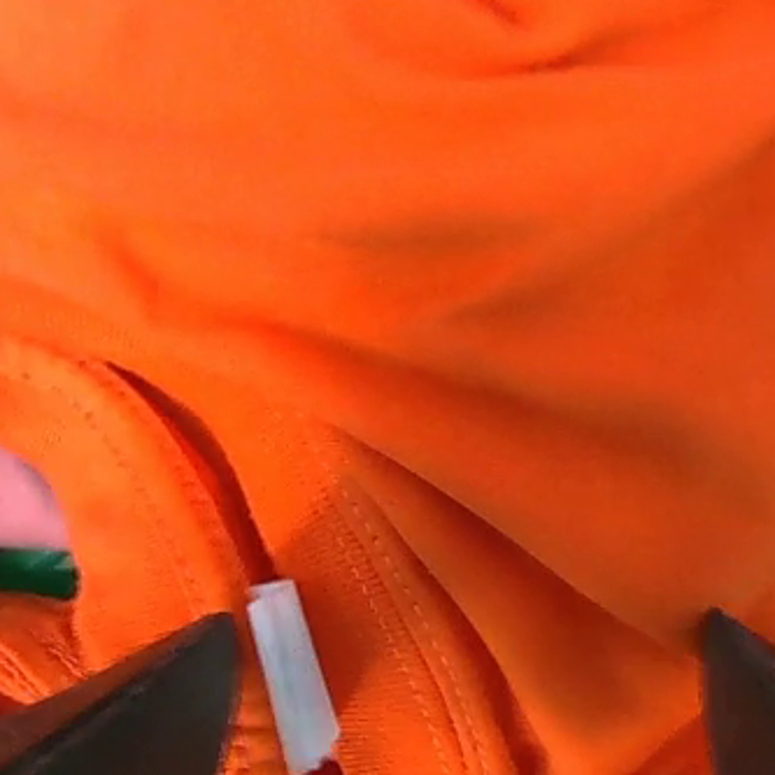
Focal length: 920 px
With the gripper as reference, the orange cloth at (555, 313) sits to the right.
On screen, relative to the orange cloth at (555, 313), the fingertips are lower.
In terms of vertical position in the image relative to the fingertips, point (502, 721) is further down.
